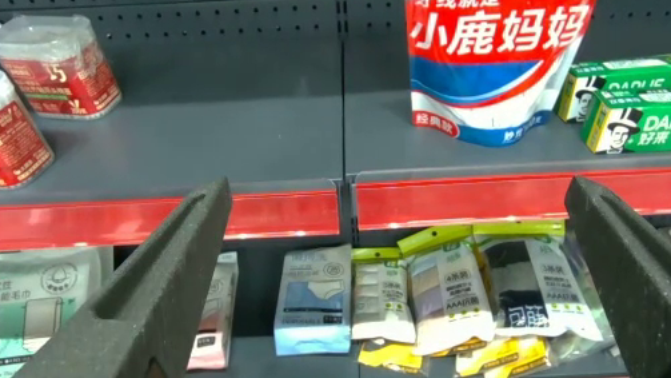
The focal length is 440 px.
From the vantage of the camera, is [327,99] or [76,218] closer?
[76,218]

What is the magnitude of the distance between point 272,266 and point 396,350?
27.1 centimetres

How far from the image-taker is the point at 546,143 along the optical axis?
0.384 metres

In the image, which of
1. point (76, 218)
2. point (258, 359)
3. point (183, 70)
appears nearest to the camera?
point (76, 218)

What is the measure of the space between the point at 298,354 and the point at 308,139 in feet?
1.378

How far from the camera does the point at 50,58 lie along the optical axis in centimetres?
43.4

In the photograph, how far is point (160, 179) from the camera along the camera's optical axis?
39.5 cm

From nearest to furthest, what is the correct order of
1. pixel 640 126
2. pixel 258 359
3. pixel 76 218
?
1. pixel 640 126
2. pixel 76 218
3. pixel 258 359

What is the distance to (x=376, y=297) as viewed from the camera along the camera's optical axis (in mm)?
722

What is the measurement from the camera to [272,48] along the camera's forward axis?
0.584 m

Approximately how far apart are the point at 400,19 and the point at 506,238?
38.9 centimetres

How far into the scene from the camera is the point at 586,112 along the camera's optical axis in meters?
0.380

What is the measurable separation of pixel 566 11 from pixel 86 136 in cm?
44.0

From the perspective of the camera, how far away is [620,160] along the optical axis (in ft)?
1.191

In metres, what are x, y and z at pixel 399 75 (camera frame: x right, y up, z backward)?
(0.074, 0.127, -0.505)

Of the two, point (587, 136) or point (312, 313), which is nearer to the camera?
point (587, 136)

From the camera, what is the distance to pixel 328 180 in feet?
1.215

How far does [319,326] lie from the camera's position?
69.1 cm

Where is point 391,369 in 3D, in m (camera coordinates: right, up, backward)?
(0.088, -0.276, -0.675)

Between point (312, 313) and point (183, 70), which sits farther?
point (312, 313)

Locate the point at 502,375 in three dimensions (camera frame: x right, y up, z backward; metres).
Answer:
(0.244, -0.272, -0.630)

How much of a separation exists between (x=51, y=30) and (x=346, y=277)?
0.514 m

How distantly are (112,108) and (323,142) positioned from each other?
24.0 cm
